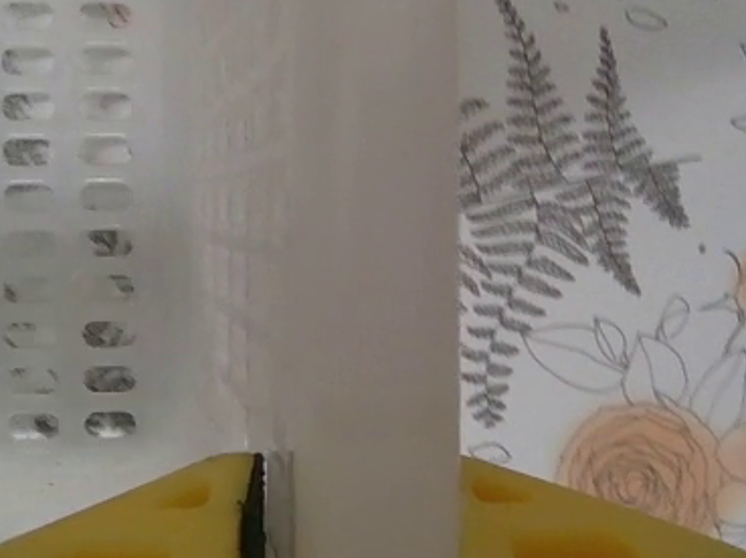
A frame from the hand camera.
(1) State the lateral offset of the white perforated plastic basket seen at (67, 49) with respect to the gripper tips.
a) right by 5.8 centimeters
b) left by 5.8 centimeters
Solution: b
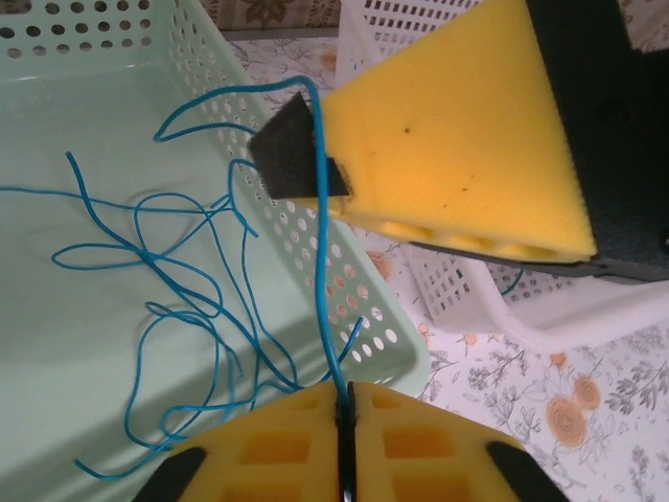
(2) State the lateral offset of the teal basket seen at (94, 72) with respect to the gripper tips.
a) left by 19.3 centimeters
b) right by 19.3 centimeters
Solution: a
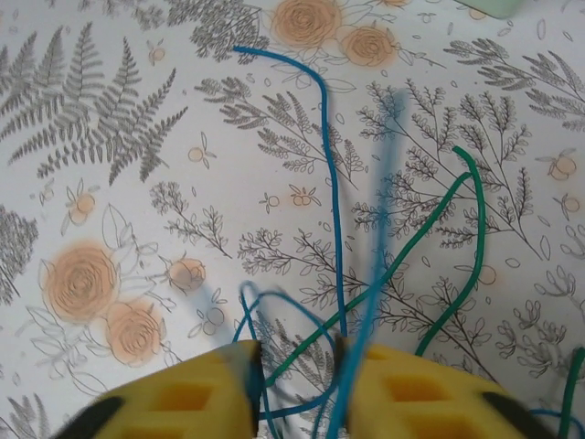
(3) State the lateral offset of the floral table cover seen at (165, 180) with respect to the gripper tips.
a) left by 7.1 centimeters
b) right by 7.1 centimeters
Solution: a
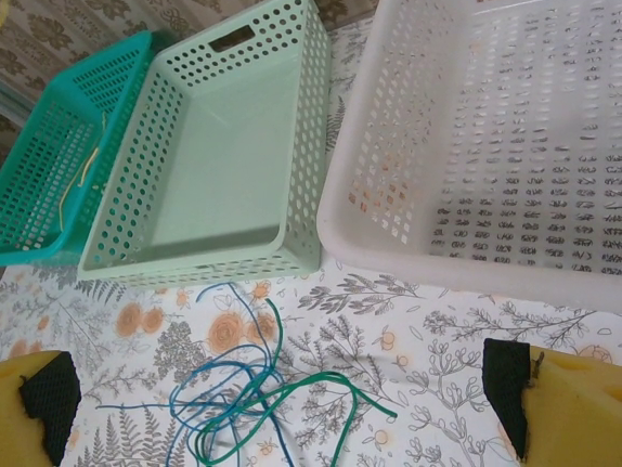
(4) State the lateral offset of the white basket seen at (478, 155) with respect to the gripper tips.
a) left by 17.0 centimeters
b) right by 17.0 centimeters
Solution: b
